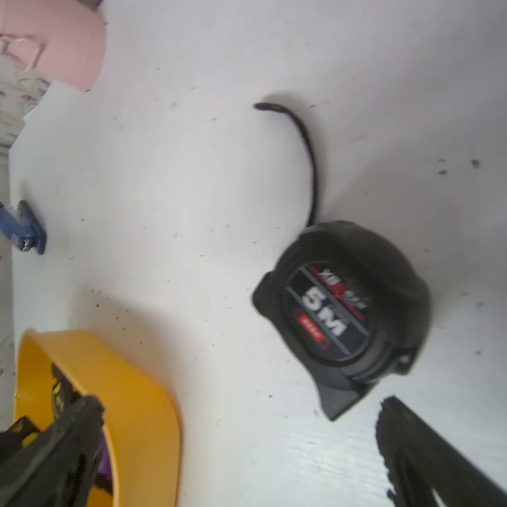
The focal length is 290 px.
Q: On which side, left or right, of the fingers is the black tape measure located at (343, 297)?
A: Right.
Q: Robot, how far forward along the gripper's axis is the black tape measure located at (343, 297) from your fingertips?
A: ~3.7 centimeters.
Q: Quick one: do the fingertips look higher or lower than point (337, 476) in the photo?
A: Higher.
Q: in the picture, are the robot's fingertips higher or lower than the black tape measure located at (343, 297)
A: Lower.
